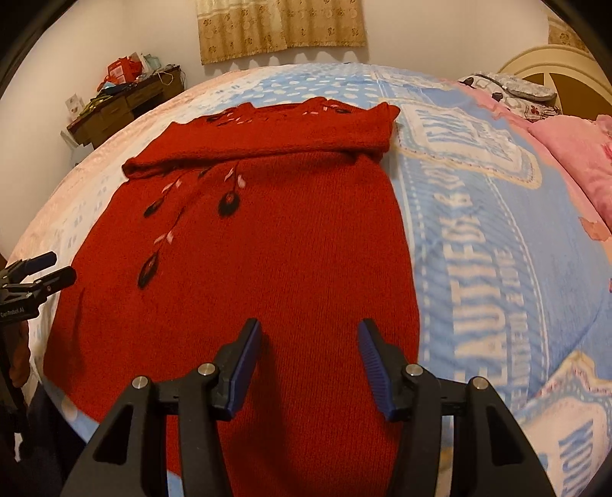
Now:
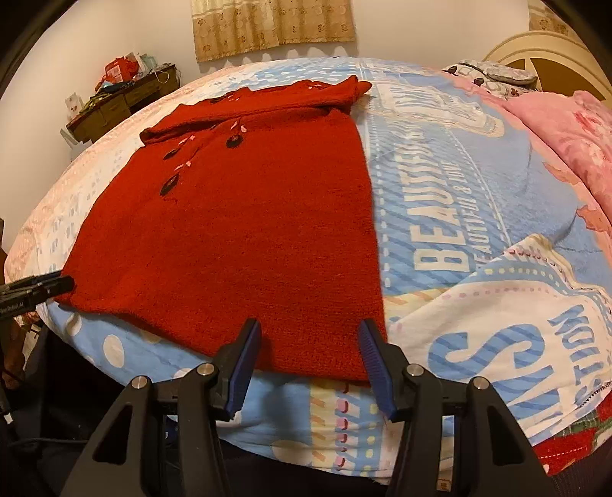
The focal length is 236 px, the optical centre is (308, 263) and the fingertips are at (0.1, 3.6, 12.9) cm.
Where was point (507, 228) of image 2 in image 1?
[550, 346]
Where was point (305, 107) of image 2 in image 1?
[324, 152]
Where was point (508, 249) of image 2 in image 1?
[546, 383]
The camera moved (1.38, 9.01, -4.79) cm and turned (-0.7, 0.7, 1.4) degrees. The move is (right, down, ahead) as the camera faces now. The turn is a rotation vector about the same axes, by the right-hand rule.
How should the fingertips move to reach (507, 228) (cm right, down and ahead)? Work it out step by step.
Match in image 1: (550, 346)
Lens distortion: too large to triangulate
Depth by eye ≈ 15.5 cm
Right of the camera ≈ 18.1 cm
Down from the camera ≈ -3.2 cm
From the fingertips = (right, down, depth) − fingertips = (18.1, -3.2, 15.5) − (0.1, 3.6, 12.9) = (18.0, -6.8, 2.6) cm
Between the fingers? no
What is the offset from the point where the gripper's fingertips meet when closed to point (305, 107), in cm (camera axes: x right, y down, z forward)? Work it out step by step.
Match in image 1: (324, 152)
Lens distortion: too large to triangulate
Depth by eye ≈ 25.4 cm
Right of the camera ≈ -0.4 cm
Down from the camera ≈ -20.0 cm
From the fingertips = (right, down, depth) − fingertips = (-0.4, -20.0, 25.4) − (0.1, 3.6, 12.9) = (-0.5, -23.6, 12.5) cm
Between the fingers? no
